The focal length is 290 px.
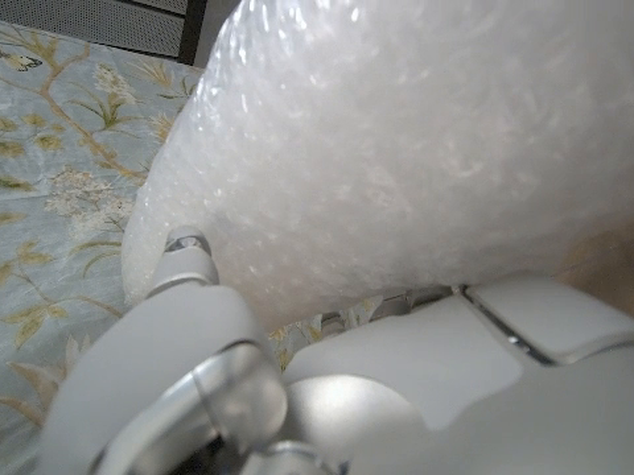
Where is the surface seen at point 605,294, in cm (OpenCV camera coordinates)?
(31.9, 5.8, 30.2)

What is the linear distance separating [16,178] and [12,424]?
31.0 centimetres

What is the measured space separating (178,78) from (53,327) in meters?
0.624

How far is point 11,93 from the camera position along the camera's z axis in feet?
1.700

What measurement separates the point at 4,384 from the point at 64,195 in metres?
0.254

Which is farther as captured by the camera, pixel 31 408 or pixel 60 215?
pixel 60 215

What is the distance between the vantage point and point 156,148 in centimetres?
62.2

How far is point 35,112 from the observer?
0.524 m

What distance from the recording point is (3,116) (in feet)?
1.616

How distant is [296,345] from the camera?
564 millimetres

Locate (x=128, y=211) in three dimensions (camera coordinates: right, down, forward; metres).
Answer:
(-0.309, -0.038, 0.511)

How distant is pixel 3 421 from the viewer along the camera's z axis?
0.315 metres

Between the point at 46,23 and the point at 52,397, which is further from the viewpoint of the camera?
the point at 46,23

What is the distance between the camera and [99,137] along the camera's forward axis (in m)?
0.564

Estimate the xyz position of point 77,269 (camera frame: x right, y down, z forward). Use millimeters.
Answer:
(-325, 41, 424)

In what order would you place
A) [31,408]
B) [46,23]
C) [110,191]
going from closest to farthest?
1. [31,408]
2. [110,191]
3. [46,23]

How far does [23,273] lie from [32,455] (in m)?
0.195

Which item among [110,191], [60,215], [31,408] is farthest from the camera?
[110,191]

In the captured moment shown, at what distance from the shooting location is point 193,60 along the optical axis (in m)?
1.570

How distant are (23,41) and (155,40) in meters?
1.006

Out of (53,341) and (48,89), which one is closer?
(53,341)

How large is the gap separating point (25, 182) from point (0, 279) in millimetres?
148

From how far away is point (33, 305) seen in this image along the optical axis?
0.377m
